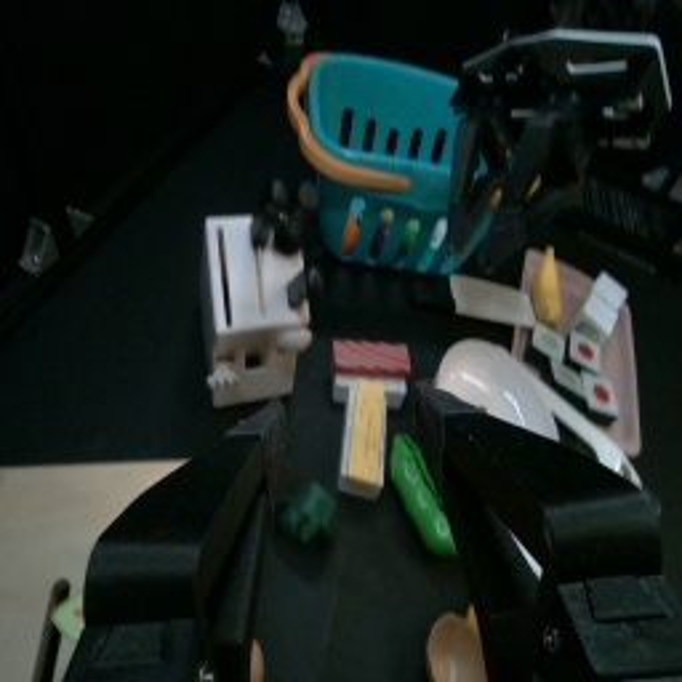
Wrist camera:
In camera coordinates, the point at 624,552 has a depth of 0.072 meters.
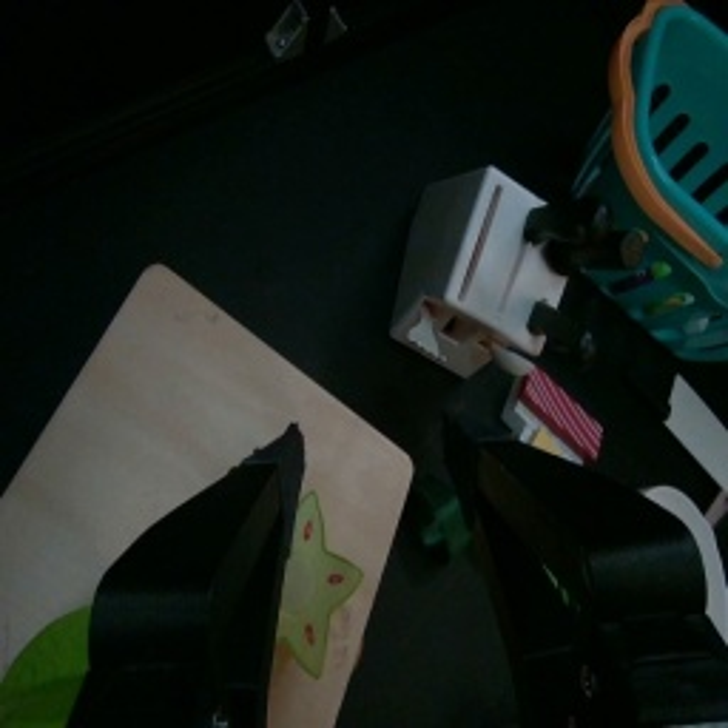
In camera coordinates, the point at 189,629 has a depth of 0.068 meters.
